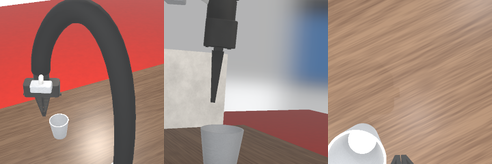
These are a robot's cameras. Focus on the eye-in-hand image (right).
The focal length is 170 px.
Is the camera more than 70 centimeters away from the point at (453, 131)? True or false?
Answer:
False.
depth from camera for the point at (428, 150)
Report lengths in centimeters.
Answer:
29.3 centimeters.
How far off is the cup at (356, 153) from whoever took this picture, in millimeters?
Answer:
268 millimeters.
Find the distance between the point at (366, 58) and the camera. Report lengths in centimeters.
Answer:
27.5 centimeters.
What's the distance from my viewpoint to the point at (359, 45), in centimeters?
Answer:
27.3 centimeters.
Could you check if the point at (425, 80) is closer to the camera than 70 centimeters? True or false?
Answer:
True.
